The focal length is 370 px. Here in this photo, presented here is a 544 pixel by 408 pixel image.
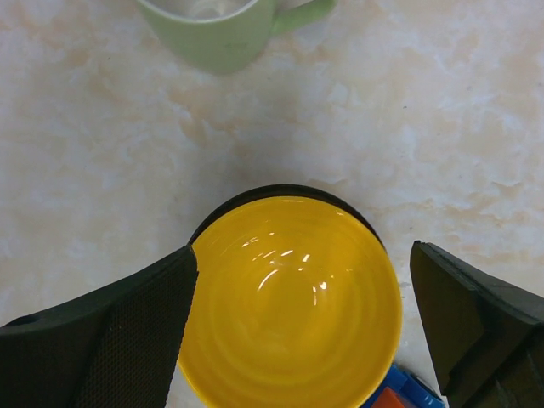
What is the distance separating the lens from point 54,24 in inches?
10.96

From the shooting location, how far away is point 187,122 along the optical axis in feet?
0.918

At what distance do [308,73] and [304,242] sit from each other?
14.1 centimetres

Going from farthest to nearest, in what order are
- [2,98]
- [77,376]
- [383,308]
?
[2,98] > [383,308] > [77,376]

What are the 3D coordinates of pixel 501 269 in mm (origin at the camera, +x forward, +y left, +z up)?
(283, -189, -54)

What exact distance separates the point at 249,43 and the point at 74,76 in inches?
5.50

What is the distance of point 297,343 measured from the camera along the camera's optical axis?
0.735 feet

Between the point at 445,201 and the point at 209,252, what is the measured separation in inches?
7.59

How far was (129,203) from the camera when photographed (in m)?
0.279

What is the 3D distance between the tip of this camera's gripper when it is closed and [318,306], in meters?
0.088

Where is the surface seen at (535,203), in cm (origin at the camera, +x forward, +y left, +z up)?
(28.4, -21.9, 0.0)

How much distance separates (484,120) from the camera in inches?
11.15

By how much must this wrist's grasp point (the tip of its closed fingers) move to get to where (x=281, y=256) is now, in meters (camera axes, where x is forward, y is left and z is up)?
(0.068, 0.009, -0.011)

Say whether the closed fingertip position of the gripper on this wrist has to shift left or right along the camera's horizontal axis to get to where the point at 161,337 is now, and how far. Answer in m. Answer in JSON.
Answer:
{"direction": "left", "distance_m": 0.048}

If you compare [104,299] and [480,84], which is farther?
[480,84]

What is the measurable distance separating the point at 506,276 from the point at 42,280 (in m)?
0.356

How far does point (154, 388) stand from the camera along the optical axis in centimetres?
11.0

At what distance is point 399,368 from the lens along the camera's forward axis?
0.281m

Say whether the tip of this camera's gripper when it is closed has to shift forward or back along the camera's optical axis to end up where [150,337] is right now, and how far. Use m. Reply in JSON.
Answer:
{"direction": "back", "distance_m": 0.041}

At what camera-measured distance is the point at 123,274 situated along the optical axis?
0.915 ft

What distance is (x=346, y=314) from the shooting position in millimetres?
217

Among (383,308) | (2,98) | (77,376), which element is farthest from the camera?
(2,98)

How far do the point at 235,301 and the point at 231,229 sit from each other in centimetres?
4.3

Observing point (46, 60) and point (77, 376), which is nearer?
point (77, 376)

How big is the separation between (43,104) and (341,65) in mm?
220

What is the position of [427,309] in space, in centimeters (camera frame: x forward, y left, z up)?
(12.4, -5.5, -3.7)

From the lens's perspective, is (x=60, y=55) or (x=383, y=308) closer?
(x=383, y=308)
